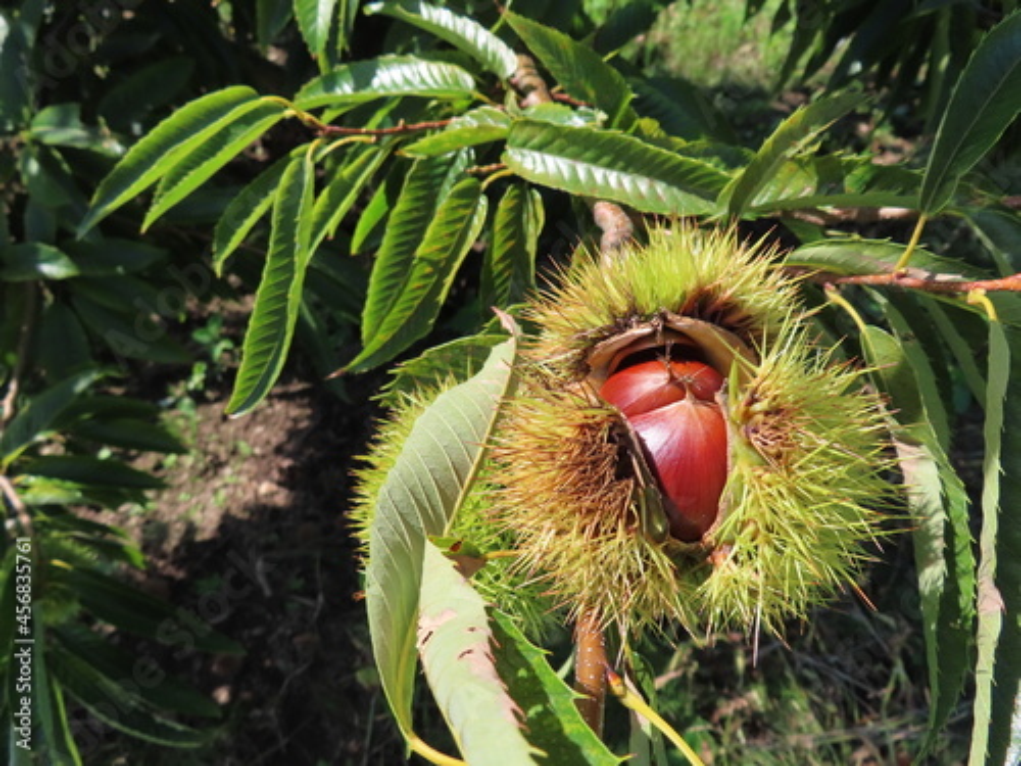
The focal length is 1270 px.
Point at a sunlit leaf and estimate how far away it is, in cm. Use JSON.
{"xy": [423, 515], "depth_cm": 24.7}
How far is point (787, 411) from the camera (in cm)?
24.7
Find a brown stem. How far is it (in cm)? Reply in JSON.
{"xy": [591, 671], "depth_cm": 24.9}
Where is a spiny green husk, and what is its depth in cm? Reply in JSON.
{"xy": [770, 450], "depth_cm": 24.4}
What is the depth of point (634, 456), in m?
0.250
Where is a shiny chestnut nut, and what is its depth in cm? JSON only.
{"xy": [676, 436], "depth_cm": 24.9}
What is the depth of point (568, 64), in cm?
31.8
